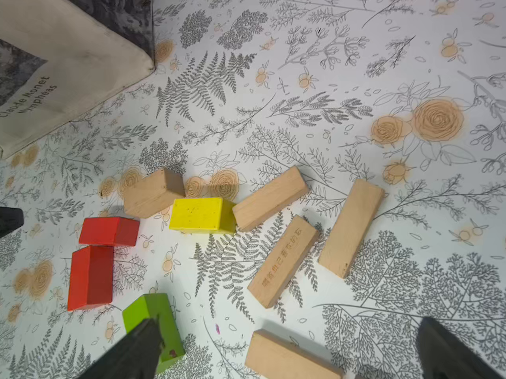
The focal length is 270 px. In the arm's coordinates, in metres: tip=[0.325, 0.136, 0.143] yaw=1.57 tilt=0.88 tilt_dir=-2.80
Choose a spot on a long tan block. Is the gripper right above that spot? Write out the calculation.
Long tan block: pixel (276, 359)
Going straight down, the gripper lands at: (348, 306)
Offset right in the image ≈ -0.056 m
Offset up in the image ≈ -0.037 m
Image right, in the arm's axes = (cos(yaw), sin(yaw)) = (cos(1.57), sin(1.57)) = (0.001, 1.000)
Image up, in the arm's axes = (-sin(yaw), cos(yaw)) = (-1.000, 0.001)
Move = offset right * image right + offset up * image up = -0.056 * (0.001, 1.000) + (-0.037) * (-1.000, 0.001) = (0.037, -0.056) m
New position = tip + move = (0.325, 0.136) + (0.037, -0.056) = (0.362, 0.080) m
Length of the move = sqrt(0.037^2 + (-0.056)^2) = 0.067 m
Lined up (within 0.02 m)? 0.067 >= 0.02, so no
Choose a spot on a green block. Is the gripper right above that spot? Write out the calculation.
Green block: pixel (150, 306)
Going straight down, the gripper lands at: (348, 306)
Offset right in the image ≈ -0.183 m
Offset up in the image ≈ -0.005 m
Image right, in the arm's axes = (cos(yaw), sin(yaw)) = (cos(1.57), sin(1.57)) = (0.001, 1.000)
Image up, in the arm's axes = (-sin(yaw), cos(yaw)) = (-1.000, 0.001)
Move = offset right * image right + offset up * image up = -0.183 * (0.001, 1.000) + (-0.005) * (-1.000, 0.001) = (0.005, -0.183) m
New position = tip + move = (0.325, 0.136) + (0.005, -0.183) = (0.330, -0.047) m
Length of the move = sqrt(0.005^2 + (-0.183)^2) = 0.183 m
Lined up (within 0.02 m)? 0.183 >= 0.02, so no
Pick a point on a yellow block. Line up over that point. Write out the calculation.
Yellow block: pixel (197, 215)
Going straight down, the gripper lands at: (348, 306)
Offset right in the image ≈ -0.134 m
Offset up in the image ≈ 0.072 m
Image right, in the arm's axes = (cos(yaw), sin(yaw)) = (cos(1.57), sin(1.57)) = (0.001, 1.000)
Image up, in the arm's axes = (-sin(yaw), cos(yaw)) = (-1.000, 0.001)
Move = offset right * image right + offset up * image up = -0.134 * (0.001, 1.000) + 0.072 * (-1.000, 0.001) = (-0.072, -0.134) m
New position = tip + move = (0.325, 0.136) + (-0.072, -0.134) = (0.253, 0.002) m
Length of the move = sqrt((-0.072)^2 + (-0.134)^2) = 0.152 m
Lined up to begin with (within 0.02 m)? 0.152 >= 0.02, so no
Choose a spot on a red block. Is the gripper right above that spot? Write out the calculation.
Red block: pixel (89, 293)
Going straight down, the gripper lands at: (348, 306)
Offset right in the image ≈ -0.269 m
Offset up in the image ≈ 0.004 m
Image right, in the arm's axes = (cos(yaw), sin(yaw)) = (cos(1.57), sin(1.57)) = (0.001, 1.000)
Image up, in the arm's axes = (-sin(yaw), cos(yaw)) = (-1.000, 0.001)
Move = offset right * image right + offset up * image up = -0.269 * (0.001, 1.000) + 0.004 * (-1.000, 0.001) = (-0.004, -0.269) m
New position = tip + move = (0.325, 0.136) + (-0.004, -0.269) = (0.321, -0.133) m
Length of the move = sqrt((-0.004)^2 + (-0.269)^2) = 0.269 m
Lined up (within 0.02 m)? 0.269 >= 0.02, so no
